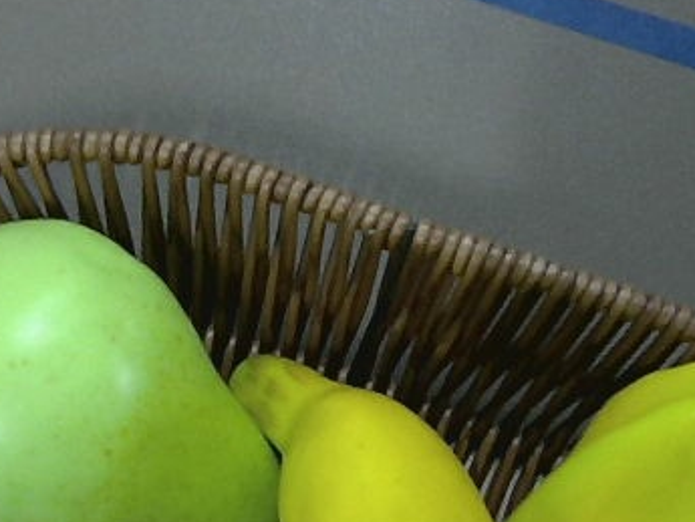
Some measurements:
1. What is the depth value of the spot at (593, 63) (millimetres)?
243 millimetres.
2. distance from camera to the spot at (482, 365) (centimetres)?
21.0 centimetres.
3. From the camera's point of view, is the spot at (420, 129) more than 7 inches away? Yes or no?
Yes.
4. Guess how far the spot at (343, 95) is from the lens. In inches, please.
9.5 inches.
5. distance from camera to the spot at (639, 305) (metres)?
0.190 metres.
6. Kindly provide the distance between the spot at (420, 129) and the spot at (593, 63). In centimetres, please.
4.7 centimetres.
